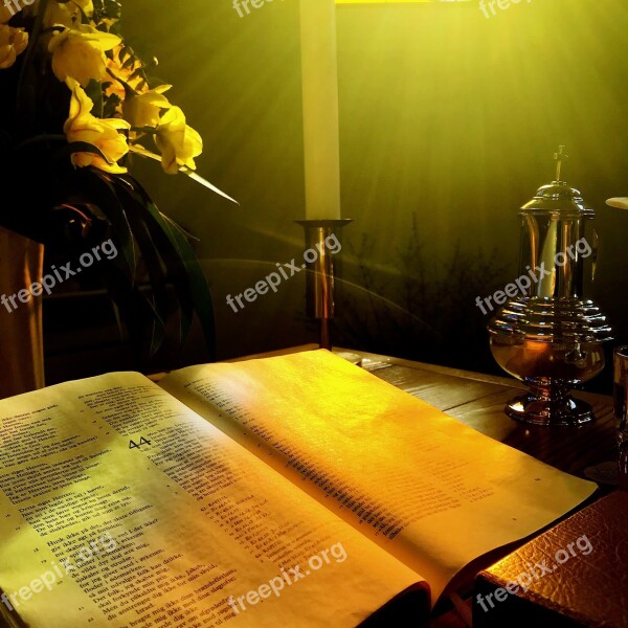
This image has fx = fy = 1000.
Operator: how far away is the brass candlestick at pixel (322, 271) from the camera in this shot
In millimetres, please. Format: JSON
Robot: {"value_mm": 1175}
Operator: Distance from the surface at (38, 188) to the brass candlestick at pixel (322, 271)? In millimetres, please. Format: JSON
Robot: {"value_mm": 361}
Operator: How much deeper does the surface at (38, 188) sit in the image than the surface at (506, 520)? In millimetres, please. Format: JSON
Robot: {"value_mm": 150}
Operator: At what distance from the camera does the surface at (64, 176) appear? In millimetres, please. Format: JSON
Robot: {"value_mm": 957}
Operator: What is the depth value of the surface at (160, 416)? In millimetres, please. Format: JSON
Robot: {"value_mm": 896}
Operator: How much is the distance from the surface at (64, 176) to the surface at (160, 416)? In millimetres, please. Format: JSON
Robot: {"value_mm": 252}
